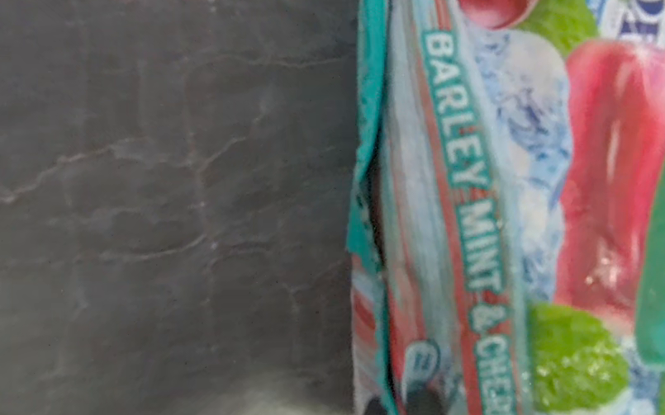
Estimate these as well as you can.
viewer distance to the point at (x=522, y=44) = 8.2 cm
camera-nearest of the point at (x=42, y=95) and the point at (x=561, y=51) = The point at (x=561, y=51)
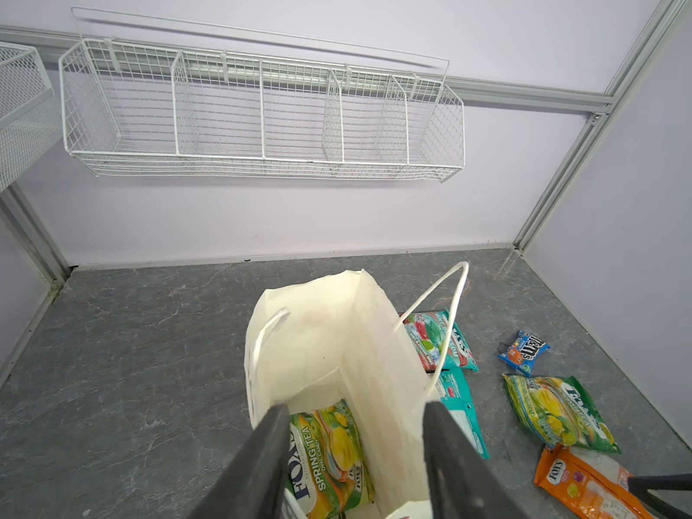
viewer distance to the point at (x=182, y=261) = 67.1 cm
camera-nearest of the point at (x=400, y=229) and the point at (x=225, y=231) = The point at (x=225, y=231)
